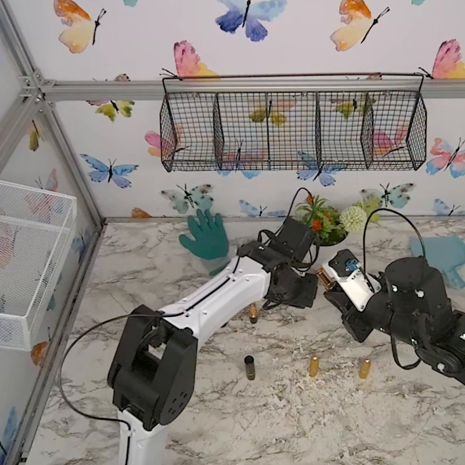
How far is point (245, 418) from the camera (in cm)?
88.0
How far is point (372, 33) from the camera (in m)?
0.889
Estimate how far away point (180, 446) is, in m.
0.852
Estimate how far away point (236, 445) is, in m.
0.852
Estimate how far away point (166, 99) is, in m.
0.944
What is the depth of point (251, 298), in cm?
65.1
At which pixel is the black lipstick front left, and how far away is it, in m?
(251, 370), 0.907 m
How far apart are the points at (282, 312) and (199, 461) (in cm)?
36.9
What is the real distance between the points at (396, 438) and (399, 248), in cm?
50.1
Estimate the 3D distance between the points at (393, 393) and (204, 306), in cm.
52.9
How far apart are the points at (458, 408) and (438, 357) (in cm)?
43.4
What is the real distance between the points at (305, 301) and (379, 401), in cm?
27.8
